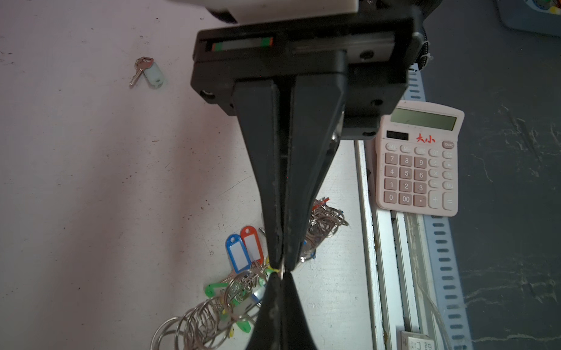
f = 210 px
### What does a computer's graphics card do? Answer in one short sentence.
It produces the images that are shown on the screen.

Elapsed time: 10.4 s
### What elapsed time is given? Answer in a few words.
10.4 s

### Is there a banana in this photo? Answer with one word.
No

### The surface at [445, 339] from the point at [150, 71], distance? Reply in plain English.
It comes to 0.536 metres.

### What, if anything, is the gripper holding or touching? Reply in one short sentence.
The gripper's fingertips are at the pile of metal rings and colourful tags, but it isn't clear whether they are holding anything.

### How far off is the point at [150, 71] from whoever took this picture? Reply in plain English.
0.309 metres from the camera.

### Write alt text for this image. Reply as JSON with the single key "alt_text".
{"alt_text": "A dark two-fingered gripper above a pale surface with metal rings, colourful tags, a key and a pink calculator."}

